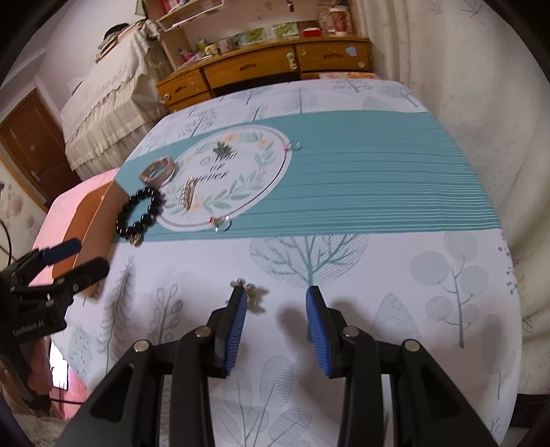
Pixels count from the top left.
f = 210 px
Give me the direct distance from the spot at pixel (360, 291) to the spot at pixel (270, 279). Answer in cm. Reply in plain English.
~6.9 centimeters
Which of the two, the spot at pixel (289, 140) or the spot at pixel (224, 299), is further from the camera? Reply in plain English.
The more distant is the spot at pixel (289, 140).
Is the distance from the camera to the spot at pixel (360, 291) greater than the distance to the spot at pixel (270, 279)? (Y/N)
N.
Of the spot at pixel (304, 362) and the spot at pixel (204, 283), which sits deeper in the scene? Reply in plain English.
That's the spot at pixel (204, 283).
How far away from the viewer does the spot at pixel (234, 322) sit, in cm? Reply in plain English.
Depth: 8.8 centimeters.
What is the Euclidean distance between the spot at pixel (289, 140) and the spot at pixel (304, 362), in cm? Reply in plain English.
It's about 24.9 centimeters.
